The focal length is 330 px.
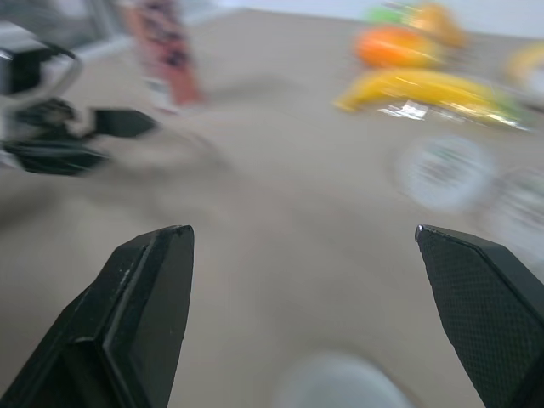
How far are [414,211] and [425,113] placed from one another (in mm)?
170

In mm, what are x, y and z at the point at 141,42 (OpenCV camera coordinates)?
(-167, -210, 421)

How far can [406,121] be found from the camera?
14.51 inches

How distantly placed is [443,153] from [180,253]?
0.272 m

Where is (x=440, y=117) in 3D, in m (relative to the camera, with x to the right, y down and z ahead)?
(0.187, -0.099, 0.365)

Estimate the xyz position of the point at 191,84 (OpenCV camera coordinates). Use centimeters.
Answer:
(-11.1, -16.8, 45.4)

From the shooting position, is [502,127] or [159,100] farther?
[159,100]

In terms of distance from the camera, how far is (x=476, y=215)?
0.253 metres

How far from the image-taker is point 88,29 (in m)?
0.860

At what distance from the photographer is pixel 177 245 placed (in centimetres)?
8.3

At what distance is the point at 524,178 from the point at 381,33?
312mm

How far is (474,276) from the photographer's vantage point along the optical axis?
73 millimetres

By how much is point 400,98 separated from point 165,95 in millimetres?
315

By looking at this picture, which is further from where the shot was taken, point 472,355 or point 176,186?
point 176,186

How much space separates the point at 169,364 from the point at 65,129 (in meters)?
0.302

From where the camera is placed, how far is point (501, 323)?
0.065m

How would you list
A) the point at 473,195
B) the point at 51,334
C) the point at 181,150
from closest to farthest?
1. the point at 51,334
2. the point at 473,195
3. the point at 181,150

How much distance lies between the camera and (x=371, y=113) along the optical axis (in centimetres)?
39.3

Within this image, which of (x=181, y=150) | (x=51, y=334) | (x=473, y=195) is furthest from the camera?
(x=181, y=150)

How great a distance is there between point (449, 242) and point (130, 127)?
1.075ft

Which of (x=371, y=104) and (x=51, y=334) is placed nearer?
(x=51, y=334)

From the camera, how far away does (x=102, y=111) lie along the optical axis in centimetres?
33.3

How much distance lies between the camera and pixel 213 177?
0.339 metres
